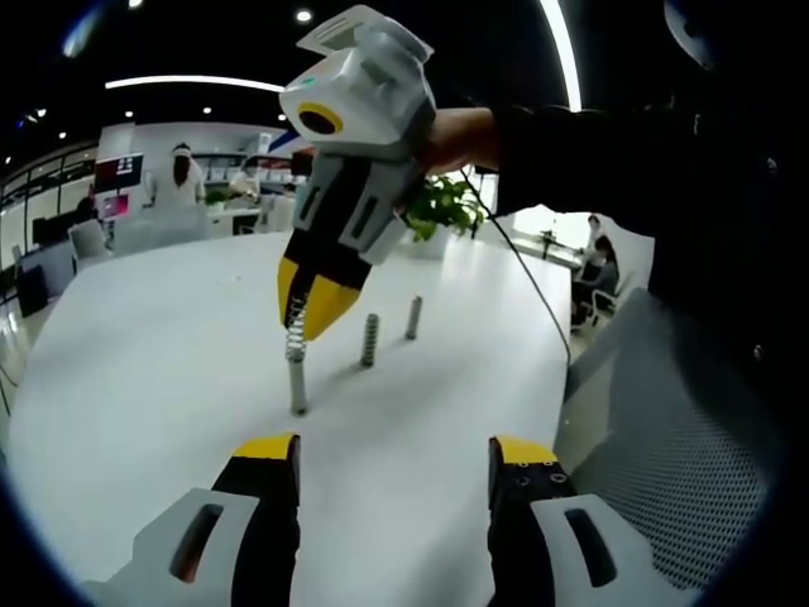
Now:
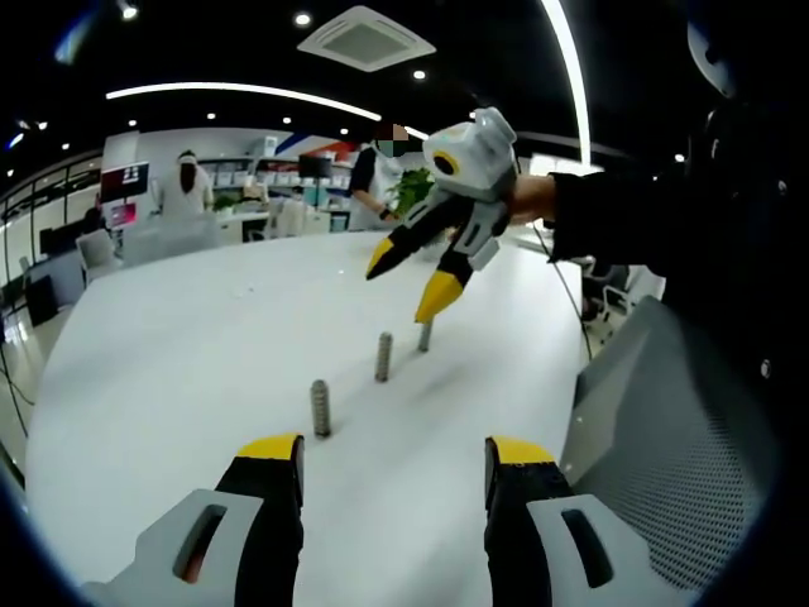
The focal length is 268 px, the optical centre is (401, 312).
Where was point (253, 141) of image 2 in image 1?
[247, 137]
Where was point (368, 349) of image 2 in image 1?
[355, 337]
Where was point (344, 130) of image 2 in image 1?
hidden
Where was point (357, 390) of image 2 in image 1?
[342, 374]
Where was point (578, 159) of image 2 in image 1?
hidden
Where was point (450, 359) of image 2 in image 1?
[438, 348]
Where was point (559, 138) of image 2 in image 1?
hidden
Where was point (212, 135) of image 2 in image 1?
[207, 130]
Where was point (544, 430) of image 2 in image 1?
[533, 422]
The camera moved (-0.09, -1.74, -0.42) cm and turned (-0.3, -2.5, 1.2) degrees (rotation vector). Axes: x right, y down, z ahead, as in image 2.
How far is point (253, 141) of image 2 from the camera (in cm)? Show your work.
Same point in image 1: (247, 137)
Lens distortion: too large to triangulate
Depth by eye: about 342.0 cm
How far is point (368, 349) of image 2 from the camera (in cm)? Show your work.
Same point in image 1: (355, 337)
Lens distortion: small
Corrected for the turn = (355, 337) rotated by (0.3, 2.5, -1.2) degrees = (367, 336)
Parallax in y = 336 - 349 = -13 px
Pixels from centre = 336 - 312 = 24 px
Depth = (focal length * move down - pixels from centre * move ahead) / parallax = (268 * (-1.74) - 24 * (-0.42)) / (-13) = (-466.32 - (-10.08)) / (-13) = -456.24 / (-13) = 35.1 cm
